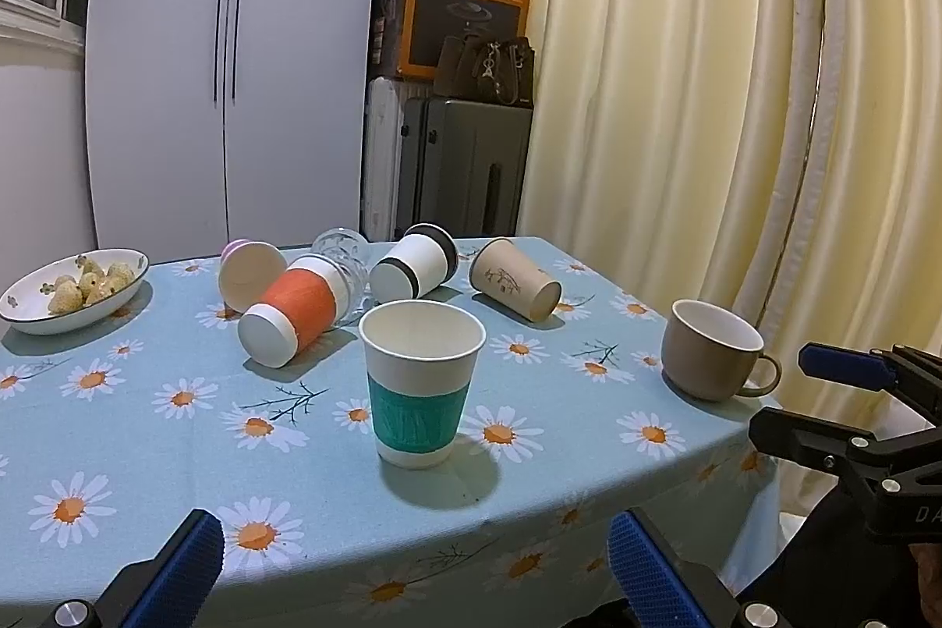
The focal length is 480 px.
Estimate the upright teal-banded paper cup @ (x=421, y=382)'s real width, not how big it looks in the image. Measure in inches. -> Looks like 2.4 inches.
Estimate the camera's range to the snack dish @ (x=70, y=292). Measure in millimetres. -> Its depth is about 427 millimetres.
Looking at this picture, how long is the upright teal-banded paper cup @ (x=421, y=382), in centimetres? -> It measures roughly 10.5 centimetres.
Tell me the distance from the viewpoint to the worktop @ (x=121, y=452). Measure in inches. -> Looks like 11.5 inches.
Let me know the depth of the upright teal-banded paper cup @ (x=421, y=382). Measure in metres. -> Roughly 0.265 metres from the viewpoint.
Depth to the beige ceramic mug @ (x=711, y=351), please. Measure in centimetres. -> Around 36.7 centimetres.
